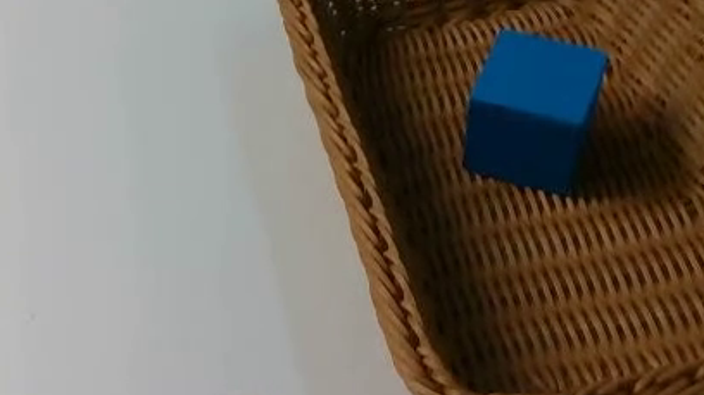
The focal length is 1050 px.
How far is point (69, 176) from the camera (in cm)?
54.8
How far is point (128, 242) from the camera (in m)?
0.517
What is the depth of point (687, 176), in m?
0.503
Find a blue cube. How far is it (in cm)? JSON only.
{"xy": [532, 107], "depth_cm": 46.9}
